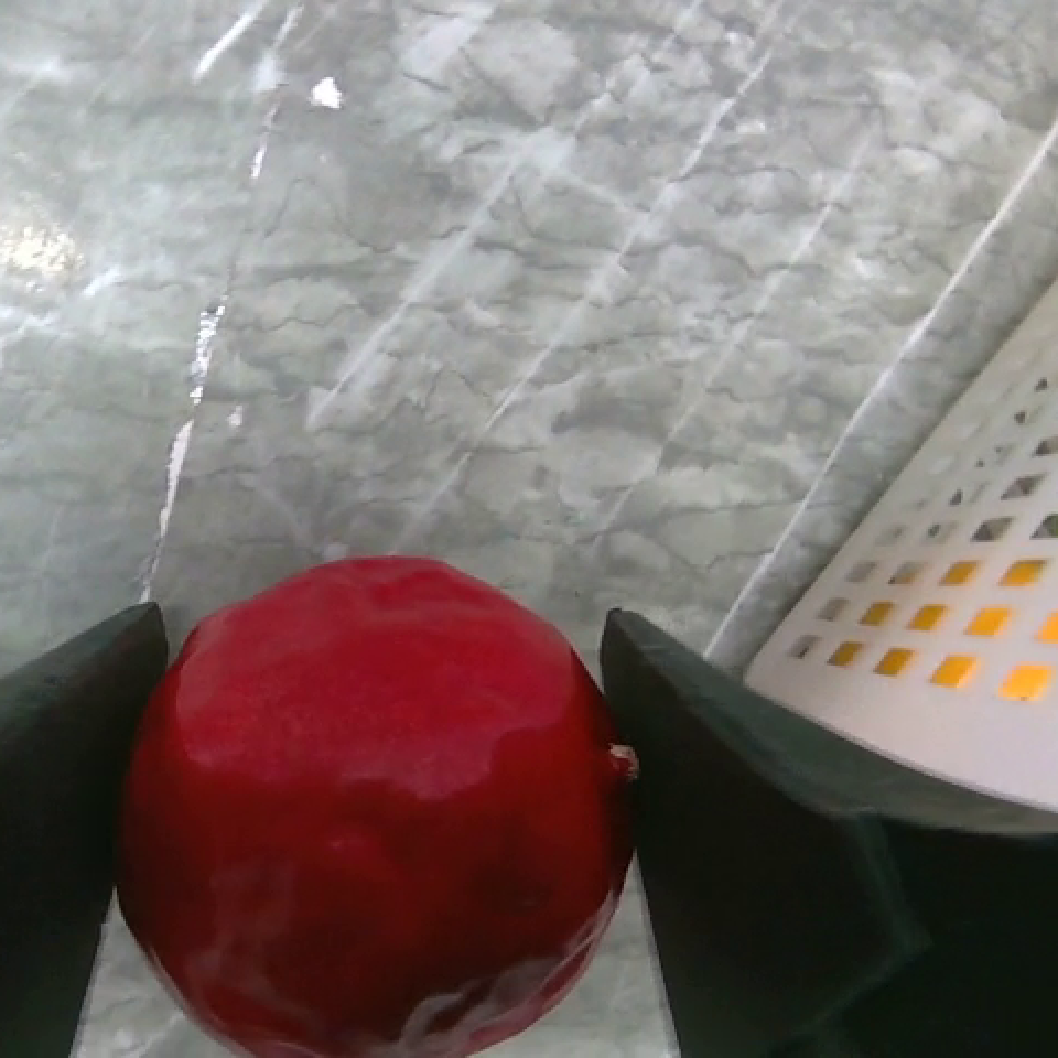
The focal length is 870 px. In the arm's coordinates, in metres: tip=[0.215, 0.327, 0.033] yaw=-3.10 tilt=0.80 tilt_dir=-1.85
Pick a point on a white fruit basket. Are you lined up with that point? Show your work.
White fruit basket: at (940, 644)
Going straight down, the gripper lands at: (380, 632)
Gap right in the picture ~ 0.096 m
Gap up in the picture ~ -0.004 m
Picture right, in the arm's axes = (cos(yaw), sin(yaw)) = (cos(-3.10), sin(-3.10)) = (-0.999, -0.042)
Picture up, in the arm's axes = (-sin(yaw), cos(yaw)) = (0.042, -0.999)
Move = gap right * picture right + gap up * picture up = 0.096 * (-0.999, -0.042) + (-0.004) * (0.042, -0.999) = (-0.096, 0.000) m
Goal = tip + move = (0.215, 0.327) + (-0.096, 0.000) = (0.119, 0.327) m
Distance to move = sqrt((-0.096)**2 + 0.000**2) = 0.096 m
Lined up (within 0.02 m)? 0.096 >= 0.02, so no
